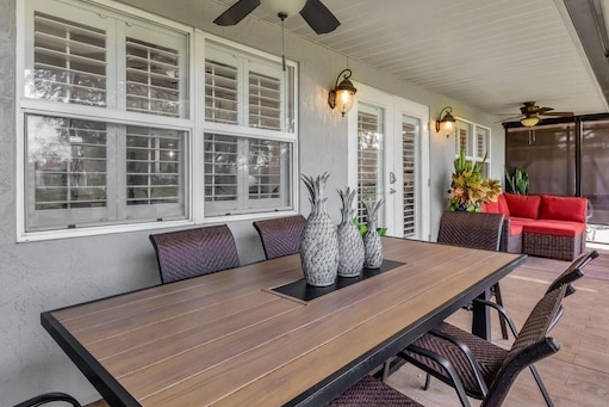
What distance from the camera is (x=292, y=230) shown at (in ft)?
8.37

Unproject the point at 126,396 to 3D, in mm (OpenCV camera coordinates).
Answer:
(-410, 444, 859)

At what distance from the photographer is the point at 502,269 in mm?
1961

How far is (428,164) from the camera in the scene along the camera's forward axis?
5.18 meters

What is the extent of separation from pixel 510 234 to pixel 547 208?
1502mm

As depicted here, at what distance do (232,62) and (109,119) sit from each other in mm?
1107

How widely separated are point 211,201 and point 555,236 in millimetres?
4878

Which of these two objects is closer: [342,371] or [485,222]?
[342,371]

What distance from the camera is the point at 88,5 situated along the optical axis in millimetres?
2118

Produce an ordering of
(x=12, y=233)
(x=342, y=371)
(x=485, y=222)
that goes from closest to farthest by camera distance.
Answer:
(x=342, y=371)
(x=12, y=233)
(x=485, y=222)

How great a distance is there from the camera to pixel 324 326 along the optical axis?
4.06ft

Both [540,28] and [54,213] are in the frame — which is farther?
[540,28]

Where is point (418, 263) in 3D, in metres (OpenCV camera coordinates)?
(0.66, 0.34, 2.08)

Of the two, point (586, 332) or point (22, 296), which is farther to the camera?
point (586, 332)

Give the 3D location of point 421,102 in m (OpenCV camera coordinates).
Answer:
(1.67, -1.45, 5.06)

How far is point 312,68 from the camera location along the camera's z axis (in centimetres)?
344

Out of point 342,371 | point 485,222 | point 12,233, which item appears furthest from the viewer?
point 485,222

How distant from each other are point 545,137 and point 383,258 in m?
8.38

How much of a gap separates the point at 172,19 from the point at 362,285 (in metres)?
2.16

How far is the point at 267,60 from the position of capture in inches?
122

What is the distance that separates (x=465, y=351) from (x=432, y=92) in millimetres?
4658

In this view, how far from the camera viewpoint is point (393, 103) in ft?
14.9

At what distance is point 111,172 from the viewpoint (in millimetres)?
2268
